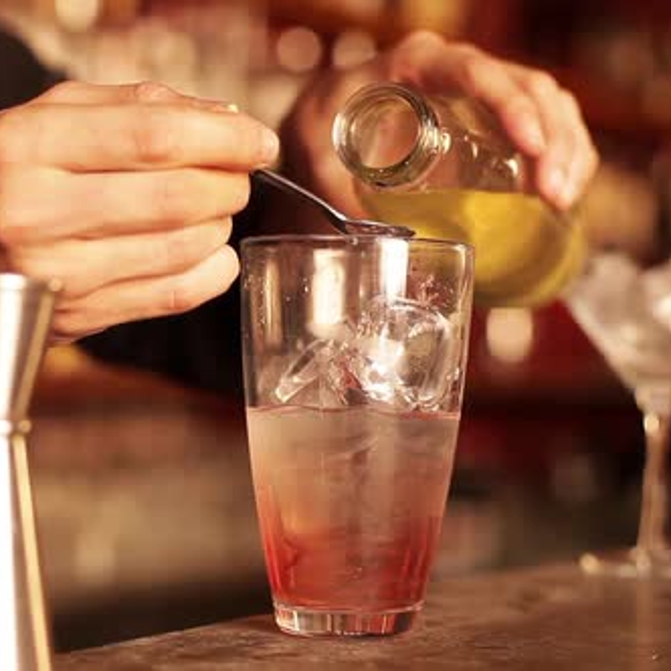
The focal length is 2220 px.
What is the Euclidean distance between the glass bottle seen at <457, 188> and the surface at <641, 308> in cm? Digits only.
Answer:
27.9
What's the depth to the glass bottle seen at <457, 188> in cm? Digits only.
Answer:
93.0
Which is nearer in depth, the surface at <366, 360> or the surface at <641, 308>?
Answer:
surface at <366, 360>
